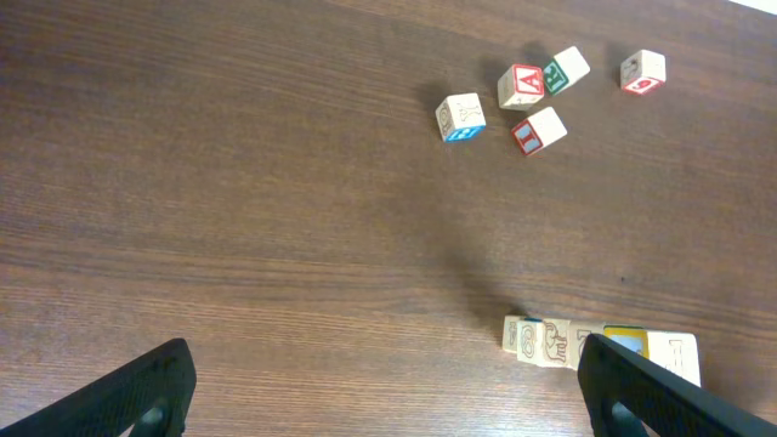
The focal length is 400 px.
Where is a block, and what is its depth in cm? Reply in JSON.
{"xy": [459, 111], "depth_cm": 34.0}
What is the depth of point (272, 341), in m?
0.297
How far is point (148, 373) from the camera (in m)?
0.078
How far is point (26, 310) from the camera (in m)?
0.264
